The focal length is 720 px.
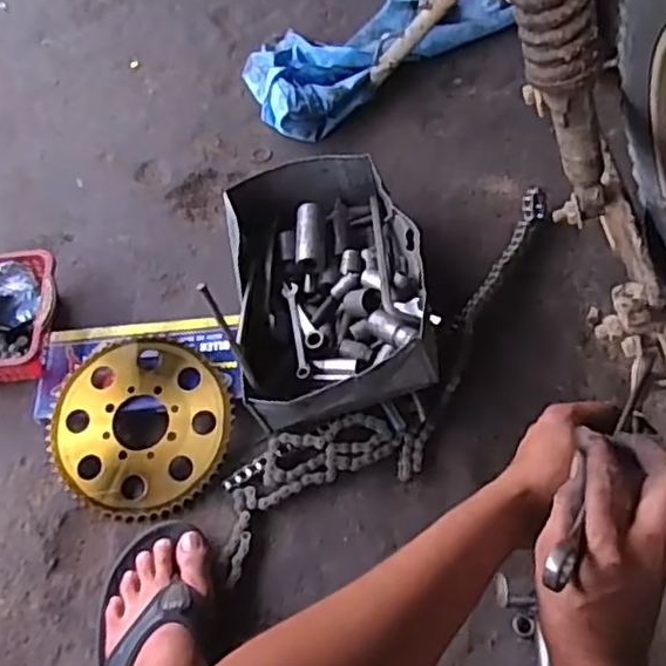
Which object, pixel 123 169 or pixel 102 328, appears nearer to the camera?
pixel 102 328

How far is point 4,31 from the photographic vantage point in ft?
4.085

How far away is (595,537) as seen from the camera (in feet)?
1.406

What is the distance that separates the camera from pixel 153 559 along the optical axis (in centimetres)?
73.5

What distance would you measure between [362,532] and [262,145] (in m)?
0.589

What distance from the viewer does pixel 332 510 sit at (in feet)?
2.571

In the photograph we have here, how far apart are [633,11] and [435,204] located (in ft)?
1.411

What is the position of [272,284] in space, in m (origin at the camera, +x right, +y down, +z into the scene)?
(-0.074, -0.061, 0.890)

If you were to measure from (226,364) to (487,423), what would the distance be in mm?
304

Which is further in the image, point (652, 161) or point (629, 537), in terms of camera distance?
point (652, 161)

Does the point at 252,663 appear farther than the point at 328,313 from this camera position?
No

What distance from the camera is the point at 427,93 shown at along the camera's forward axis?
1.105 meters

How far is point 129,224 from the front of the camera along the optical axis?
1012 millimetres

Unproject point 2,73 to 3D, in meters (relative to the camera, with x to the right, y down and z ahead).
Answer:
(-0.542, -0.427, 1.180)

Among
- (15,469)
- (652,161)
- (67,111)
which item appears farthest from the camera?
(67,111)

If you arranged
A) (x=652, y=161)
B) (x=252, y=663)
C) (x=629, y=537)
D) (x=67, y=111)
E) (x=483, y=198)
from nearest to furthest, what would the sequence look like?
(x=252, y=663) < (x=629, y=537) < (x=652, y=161) < (x=483, y=198) < (x=67, y=111)

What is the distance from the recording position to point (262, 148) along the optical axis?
106.3 cm

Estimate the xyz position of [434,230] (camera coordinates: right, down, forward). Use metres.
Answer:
(0.138, -0.139, 0.969)

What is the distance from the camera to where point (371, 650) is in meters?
0.390

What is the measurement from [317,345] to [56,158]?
0.531m

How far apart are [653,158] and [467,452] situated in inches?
14.32

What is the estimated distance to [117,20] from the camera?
1260 mm

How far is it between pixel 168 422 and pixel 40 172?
1.559 feet
